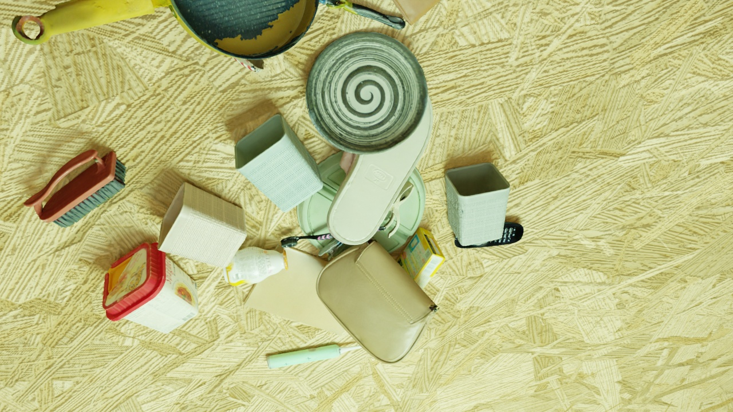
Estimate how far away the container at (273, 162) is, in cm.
80.4
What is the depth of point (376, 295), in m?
0.852
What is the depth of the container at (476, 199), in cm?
91.4
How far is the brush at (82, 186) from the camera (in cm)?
77.3
